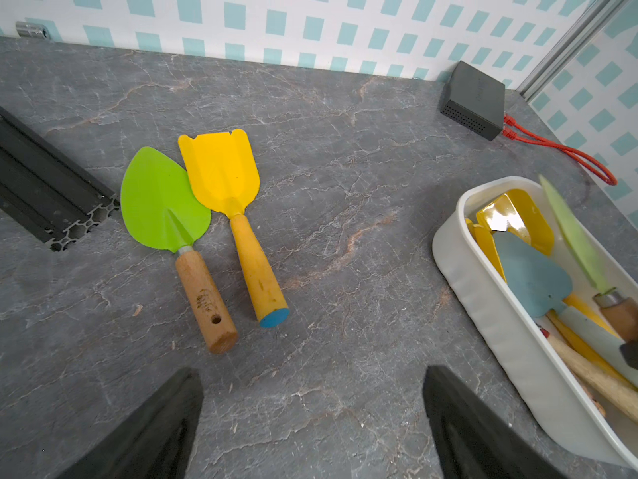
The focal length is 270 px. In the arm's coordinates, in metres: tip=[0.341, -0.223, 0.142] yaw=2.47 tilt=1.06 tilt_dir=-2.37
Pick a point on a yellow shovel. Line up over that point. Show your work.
Yellow shovel: pixel (224, 170)
Spot straight below the gripper: (268, 402)
Error right in the picture ~ -0.065 m
Error up in the picture ~ 0.196 m
Picture right, in the arm's axes = (cos(yaw), sin(yaw)) = (cos(2.47), sin(2.47)) = (-0.783, 0.622)
Picture up, in the arm's axes = (-sin(yaw), cos(yaw)) = (-0.622, -0.783)
Move = error right * picture right + error up * picture up = -0.065 * (-0.783, 0.622) + 0.196 * (-0.622, -0.783) = (-0.071, -0.194) m
Target = tip + move = (0.341, -0.223) + (-0.071, -0.194) = (0.270, -0.417) m
Distance to move = sqrt((-0.071)**2 + (-0.194)**2) = 0.207 m
Lined up before moving (within 0.02 m)? 0.207 >= 0.02, so no
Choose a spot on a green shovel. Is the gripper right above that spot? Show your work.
Green shovel: pixel (164, 202)
Spot straight below the gripper: (268, 402)
Error right in the picture ~ -0.113 m
Error up in the picture ~ 0.152 m
Picture right, in the arm's axes = (cos(yaw), sin(yaw)) = (cos(2.47), sin(2.47)) = (-0.783, 0.622)
Picture up, in the arm's axes = (-sin(yaw), cos(yaw)) = (-0.622, -0.783)
Move = error right * picture right + error up * picture up = -0.113 * (-0.783, 0.622) + 0.152 * (-0.622, -0.783) = (-0.006, -0.189) m
Target = tip + move = (0.341, -0.223) + (-0.006, -0.189) = (0.335, -0.412) m
Distance to move = sqrt((-0.006)**2 + (-0.189)**2) = 0.189 m
Lined up (within 0.02 m)? 0.189 >= 0.02, so no
